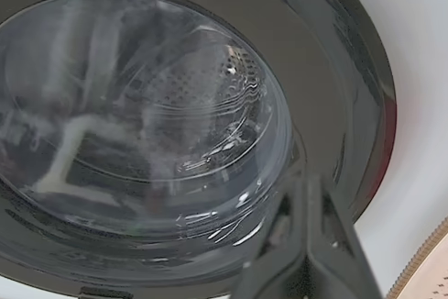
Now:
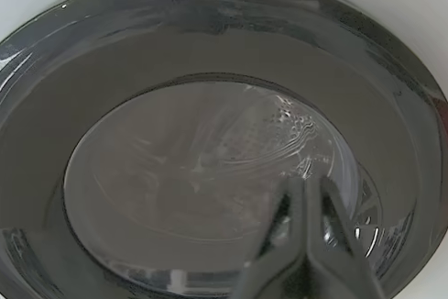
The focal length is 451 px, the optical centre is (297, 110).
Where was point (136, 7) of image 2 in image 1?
out of view
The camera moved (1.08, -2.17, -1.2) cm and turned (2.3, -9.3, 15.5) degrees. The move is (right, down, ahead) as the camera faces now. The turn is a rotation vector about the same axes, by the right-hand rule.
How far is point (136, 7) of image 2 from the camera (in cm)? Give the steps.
Match in image 1: out of view, so can't triangulate
Estimated depth: about 30.4 cm
